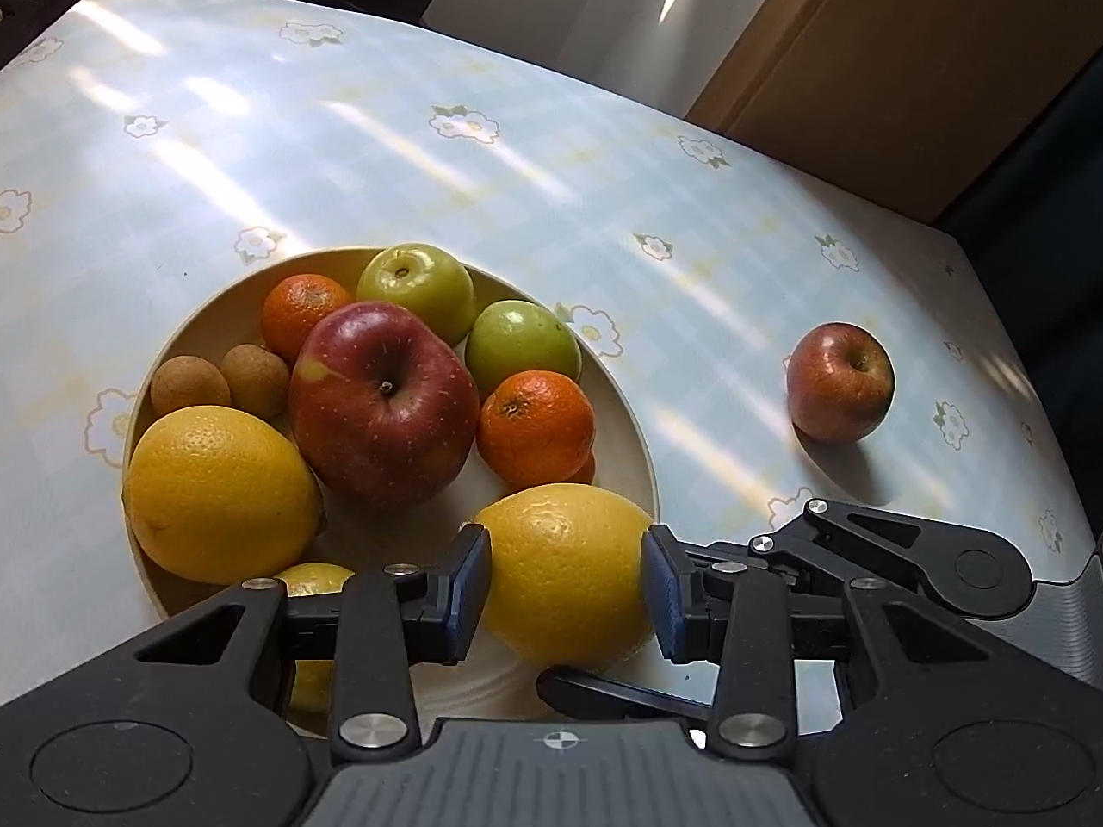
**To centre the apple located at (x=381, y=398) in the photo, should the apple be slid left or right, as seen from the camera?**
right

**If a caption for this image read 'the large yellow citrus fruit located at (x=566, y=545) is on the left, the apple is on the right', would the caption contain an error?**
yes

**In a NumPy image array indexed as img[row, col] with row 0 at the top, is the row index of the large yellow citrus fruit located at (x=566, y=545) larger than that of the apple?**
yes

